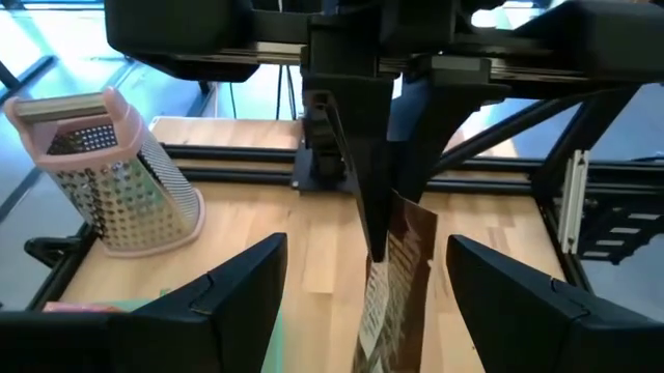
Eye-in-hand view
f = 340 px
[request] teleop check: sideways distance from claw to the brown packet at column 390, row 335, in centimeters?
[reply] 1.0 centimeters right
